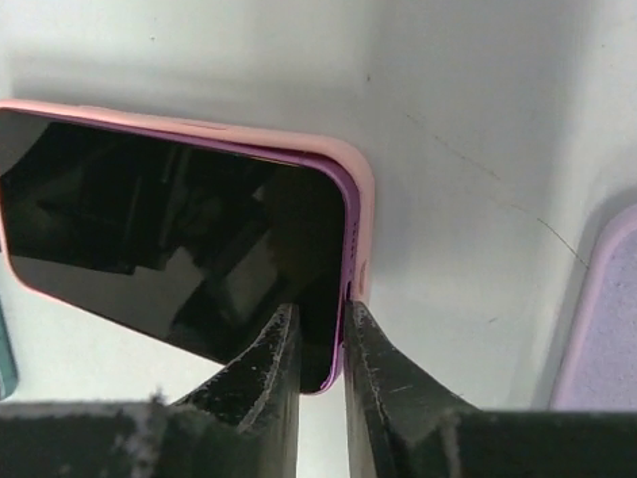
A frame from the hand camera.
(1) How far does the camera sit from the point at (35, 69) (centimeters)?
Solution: 19.3
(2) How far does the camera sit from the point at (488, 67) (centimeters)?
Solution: 12.4
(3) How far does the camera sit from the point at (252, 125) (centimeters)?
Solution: 15.8
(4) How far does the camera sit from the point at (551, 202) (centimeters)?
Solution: 12.6
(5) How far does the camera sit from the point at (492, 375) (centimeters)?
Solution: 14.7
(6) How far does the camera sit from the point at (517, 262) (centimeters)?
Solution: 13.4
